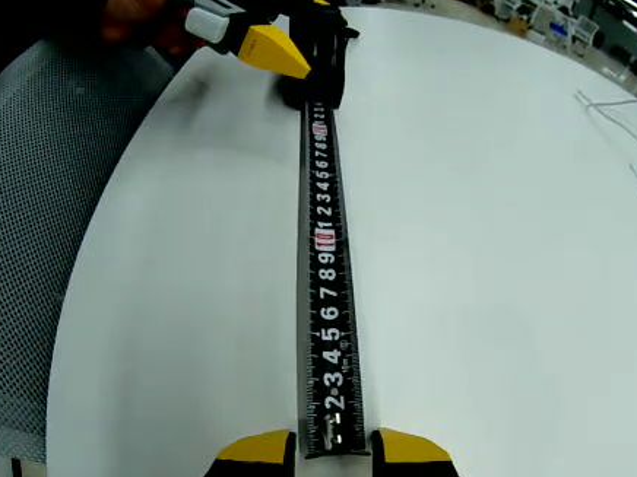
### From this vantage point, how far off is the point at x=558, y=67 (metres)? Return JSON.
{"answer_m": 0.334}

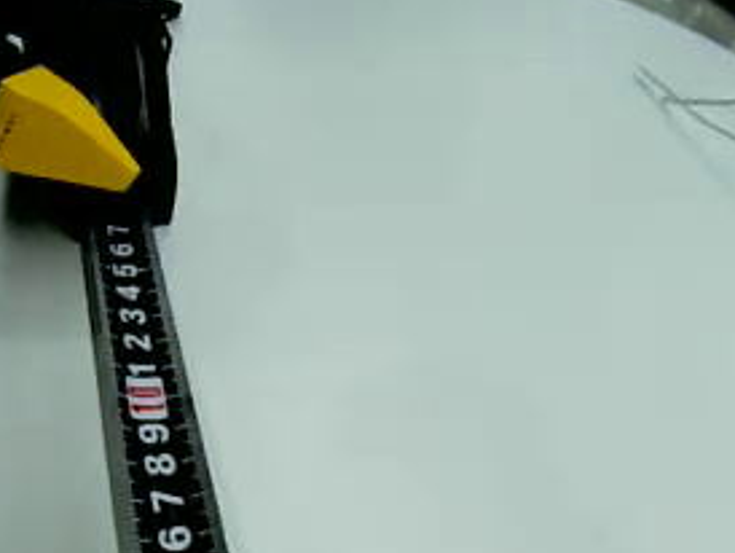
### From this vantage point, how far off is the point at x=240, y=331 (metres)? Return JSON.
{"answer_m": 0.165}

